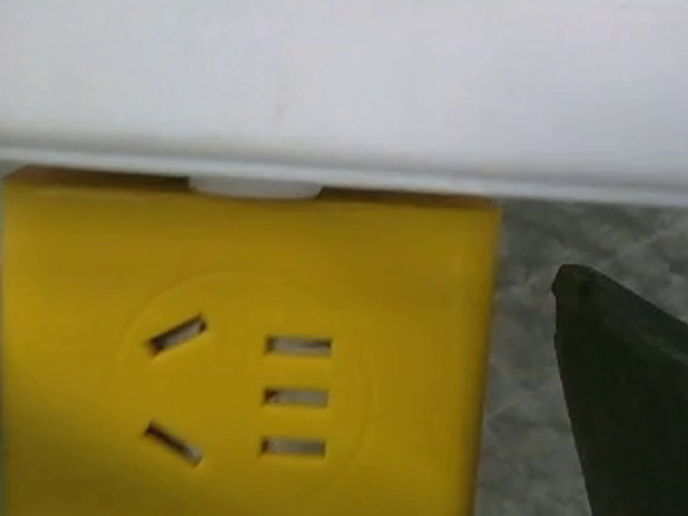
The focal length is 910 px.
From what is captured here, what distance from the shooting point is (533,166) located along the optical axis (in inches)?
3.04

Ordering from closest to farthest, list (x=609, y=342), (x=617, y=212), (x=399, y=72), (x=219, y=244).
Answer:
(x=399, y=72) < (x=219, y=244) < (x=609, y=342) < (x=617, y=212)

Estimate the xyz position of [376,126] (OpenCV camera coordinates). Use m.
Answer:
(0.003, -0.011, 0.074)

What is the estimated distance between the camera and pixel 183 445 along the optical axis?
0.10 metres

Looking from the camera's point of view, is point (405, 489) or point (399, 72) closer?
point (399, 72)

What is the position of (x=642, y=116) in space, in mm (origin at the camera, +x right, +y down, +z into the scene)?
(25, -12, 76)

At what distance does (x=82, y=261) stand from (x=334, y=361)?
2.9 centimetres

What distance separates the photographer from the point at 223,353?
0.325 feet

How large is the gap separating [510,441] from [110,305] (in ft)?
0.48

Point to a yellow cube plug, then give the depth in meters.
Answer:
(246, 405), 0.101 meters

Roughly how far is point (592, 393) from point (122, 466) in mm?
68

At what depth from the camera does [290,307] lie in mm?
98

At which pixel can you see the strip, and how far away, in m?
[145,7], 0.071 m

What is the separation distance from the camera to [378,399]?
0.10m

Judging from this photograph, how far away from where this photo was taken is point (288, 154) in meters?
0.07

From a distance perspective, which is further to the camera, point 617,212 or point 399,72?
point 617,212

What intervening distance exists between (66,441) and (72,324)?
0.045ft

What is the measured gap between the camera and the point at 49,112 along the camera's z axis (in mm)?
72

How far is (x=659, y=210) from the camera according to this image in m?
0.21
